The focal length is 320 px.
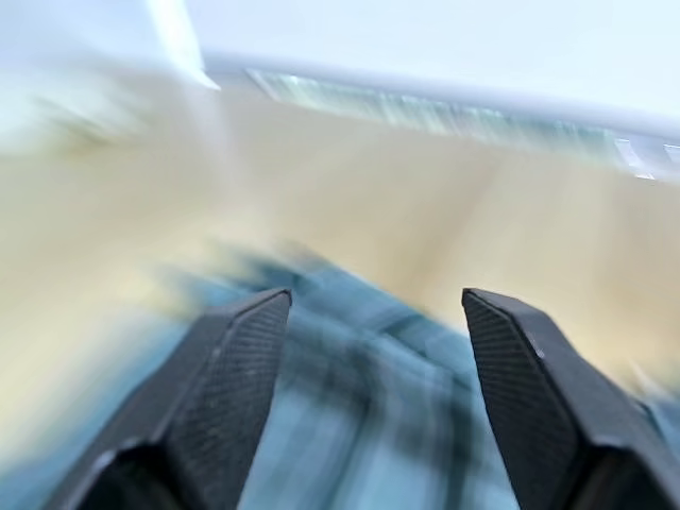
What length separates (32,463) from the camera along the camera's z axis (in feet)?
0.543

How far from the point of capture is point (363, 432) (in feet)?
0.582

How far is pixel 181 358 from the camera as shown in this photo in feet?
0.197

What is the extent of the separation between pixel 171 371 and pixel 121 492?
0.018 meters

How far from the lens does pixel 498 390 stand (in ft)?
0.252

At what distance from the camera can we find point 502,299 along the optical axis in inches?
3.19

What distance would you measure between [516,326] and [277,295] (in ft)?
0.199

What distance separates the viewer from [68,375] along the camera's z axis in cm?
20.1

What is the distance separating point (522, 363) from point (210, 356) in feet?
0.199

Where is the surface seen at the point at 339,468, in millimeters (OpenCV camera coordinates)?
(-5, 101, 166)

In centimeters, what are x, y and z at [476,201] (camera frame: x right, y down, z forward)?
(14.6, -8.0, 36.9)

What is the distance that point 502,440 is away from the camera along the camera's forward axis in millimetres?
73

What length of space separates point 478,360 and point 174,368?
3.00 inches

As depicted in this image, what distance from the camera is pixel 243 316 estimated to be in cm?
7.2

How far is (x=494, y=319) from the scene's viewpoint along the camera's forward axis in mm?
77

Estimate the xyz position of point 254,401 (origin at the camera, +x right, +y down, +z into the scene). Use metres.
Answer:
(-0.022, 0.031, 0.077)
